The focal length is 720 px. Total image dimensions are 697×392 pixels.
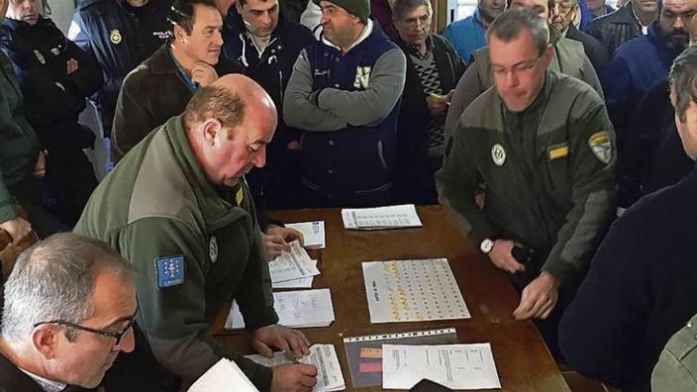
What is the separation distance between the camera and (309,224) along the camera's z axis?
2584 millimetres

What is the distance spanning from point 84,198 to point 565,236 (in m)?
2.31

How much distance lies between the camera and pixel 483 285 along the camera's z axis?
2.11 m

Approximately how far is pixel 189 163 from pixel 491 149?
40.4 inches

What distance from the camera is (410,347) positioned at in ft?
5.79

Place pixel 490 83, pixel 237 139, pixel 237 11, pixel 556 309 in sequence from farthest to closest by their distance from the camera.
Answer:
1. pixel 237 11
2. pixel 490 83
3. pixel 556 309
4. pixel 237 139

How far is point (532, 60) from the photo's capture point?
2095 millimetres

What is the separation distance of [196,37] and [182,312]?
52.9 inches

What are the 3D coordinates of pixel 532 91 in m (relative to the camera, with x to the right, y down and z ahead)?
(0.55, -0.31, 2.15)

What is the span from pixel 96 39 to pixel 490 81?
2.06m

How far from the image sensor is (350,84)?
2.99m

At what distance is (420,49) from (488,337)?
1989 millimetres

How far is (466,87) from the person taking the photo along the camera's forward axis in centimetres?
286

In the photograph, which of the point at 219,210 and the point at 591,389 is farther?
the point at 591,389

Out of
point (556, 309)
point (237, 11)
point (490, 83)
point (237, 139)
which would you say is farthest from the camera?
point (237, 11)

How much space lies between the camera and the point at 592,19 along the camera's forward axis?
432 centimetres

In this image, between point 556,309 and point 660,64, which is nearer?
point 556,309

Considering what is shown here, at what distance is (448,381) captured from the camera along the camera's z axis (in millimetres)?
1637

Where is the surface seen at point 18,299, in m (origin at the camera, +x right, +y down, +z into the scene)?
(-0.58, 0.18, 1.28)

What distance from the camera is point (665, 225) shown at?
55.7 inches

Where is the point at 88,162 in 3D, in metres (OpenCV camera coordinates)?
(-1.25, -0.16, 3.50)

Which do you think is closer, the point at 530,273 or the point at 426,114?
the point at 530,273

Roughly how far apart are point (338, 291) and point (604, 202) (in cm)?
83
